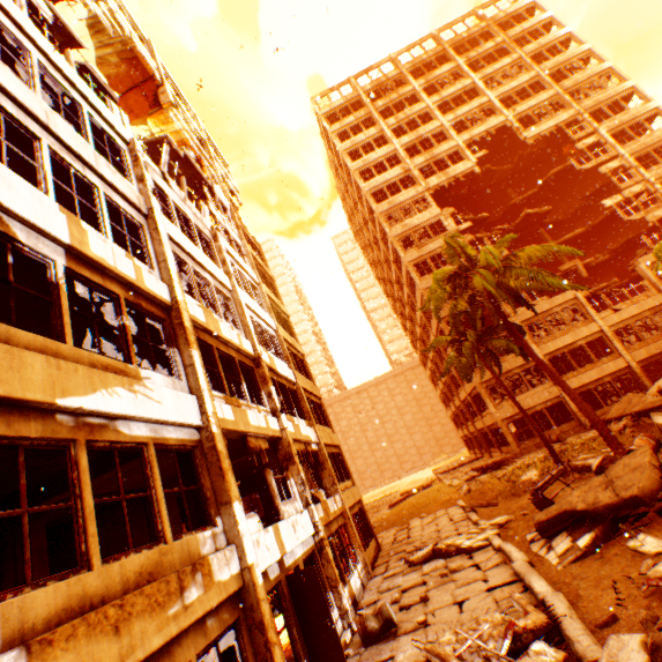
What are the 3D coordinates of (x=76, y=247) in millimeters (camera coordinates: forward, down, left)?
(6228, -1438, 4412)

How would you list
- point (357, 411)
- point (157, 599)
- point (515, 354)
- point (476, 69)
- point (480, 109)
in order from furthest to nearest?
point (357, 411)
point (476, 69)
point (480, 109)
point (515, 354)
point (157, 599)

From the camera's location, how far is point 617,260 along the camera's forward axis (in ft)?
125

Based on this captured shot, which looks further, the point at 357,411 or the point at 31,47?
the point at 357,411

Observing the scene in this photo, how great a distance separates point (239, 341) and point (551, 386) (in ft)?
82.4

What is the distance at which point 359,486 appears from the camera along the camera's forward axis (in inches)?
2769

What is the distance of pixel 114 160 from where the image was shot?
1093 cm

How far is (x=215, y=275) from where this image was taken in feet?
43.3

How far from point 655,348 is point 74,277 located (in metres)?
34.7

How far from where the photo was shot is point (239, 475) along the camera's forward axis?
18.7 m

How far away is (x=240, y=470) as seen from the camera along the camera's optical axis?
17.4 m

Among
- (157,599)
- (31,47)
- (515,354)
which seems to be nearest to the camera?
(157,599)

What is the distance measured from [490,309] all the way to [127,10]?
2570 cm

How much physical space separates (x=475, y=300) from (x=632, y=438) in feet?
32.9

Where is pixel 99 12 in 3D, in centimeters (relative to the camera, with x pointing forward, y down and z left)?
(1478, -1305, 948)

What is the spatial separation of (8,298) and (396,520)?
26439 millimetres

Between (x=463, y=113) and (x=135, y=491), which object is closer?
(x=135, y=491)

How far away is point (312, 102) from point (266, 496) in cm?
4134

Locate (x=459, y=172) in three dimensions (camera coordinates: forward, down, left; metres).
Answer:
(35.15, -14.79, -11.91)

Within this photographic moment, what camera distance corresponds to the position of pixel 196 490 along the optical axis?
7.26 m

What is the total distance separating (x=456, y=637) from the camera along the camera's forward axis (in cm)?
712

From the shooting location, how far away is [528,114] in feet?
117

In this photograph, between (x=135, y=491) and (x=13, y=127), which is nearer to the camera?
(x=13, y=127)
